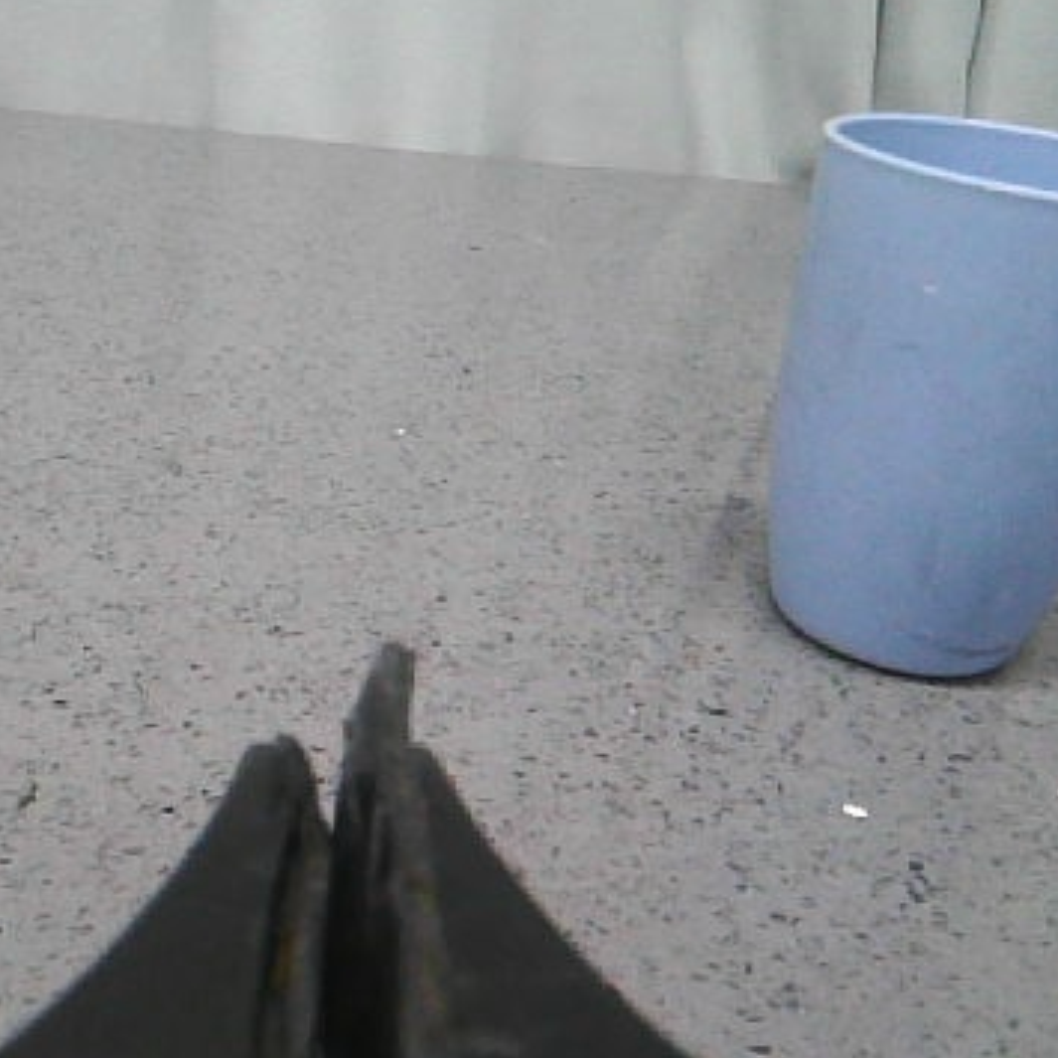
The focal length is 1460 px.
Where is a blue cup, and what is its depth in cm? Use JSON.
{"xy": [1002, 284], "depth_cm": 26.3}
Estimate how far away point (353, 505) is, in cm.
36.3
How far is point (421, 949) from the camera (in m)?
0.085
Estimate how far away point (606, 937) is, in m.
0.229
